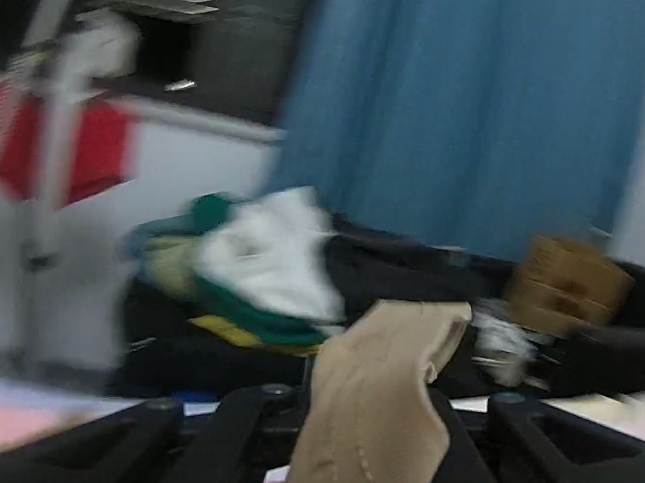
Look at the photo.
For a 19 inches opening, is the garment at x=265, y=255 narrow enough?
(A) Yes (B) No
(A) Yes
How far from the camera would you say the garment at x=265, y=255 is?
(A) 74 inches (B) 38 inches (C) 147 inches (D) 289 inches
(B) 38 inches
